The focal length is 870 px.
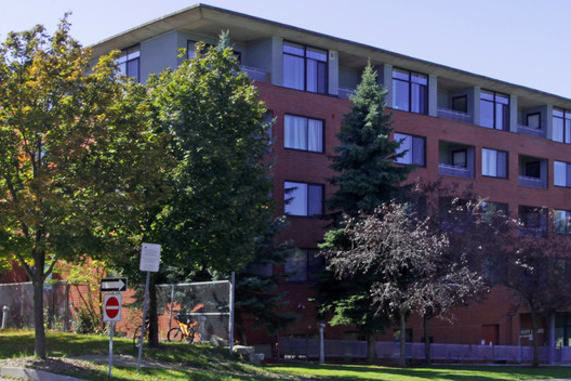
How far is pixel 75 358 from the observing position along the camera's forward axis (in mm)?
22136

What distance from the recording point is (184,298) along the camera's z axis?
2848cm

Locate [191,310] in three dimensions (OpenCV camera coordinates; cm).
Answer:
(-301, 385, 2804)

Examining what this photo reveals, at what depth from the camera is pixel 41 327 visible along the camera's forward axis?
21420 millimetres

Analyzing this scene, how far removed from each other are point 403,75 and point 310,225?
9.68m

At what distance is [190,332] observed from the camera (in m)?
28.3

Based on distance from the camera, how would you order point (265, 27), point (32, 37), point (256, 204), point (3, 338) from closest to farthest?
point (32, 37) → point (256, 204) → point (3, 338) → point (265, 27)

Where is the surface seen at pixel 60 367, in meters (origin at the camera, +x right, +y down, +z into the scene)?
(-5.21, 4.08, 20.10)

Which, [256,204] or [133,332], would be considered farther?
[133,332]

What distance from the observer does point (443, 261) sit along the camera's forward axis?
29562mm

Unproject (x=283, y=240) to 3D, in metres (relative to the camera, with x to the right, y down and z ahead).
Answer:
(-0.07, 2.04, 35.37)

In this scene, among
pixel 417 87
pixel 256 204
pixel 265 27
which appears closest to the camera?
pixel 256 204

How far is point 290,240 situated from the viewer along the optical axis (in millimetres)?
32339

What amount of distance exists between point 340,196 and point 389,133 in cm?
306

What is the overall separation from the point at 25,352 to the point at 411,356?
18.4 metres

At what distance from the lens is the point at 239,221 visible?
24650 mm

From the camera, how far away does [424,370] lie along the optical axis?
2929 cm

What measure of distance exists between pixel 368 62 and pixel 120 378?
2433 centimetres

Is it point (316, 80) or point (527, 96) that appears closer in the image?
point (316, 80)

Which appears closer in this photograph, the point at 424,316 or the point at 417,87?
the point at 424,316

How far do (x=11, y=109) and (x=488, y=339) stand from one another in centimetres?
3060

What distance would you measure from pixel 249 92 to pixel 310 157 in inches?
453

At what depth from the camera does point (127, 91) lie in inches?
865
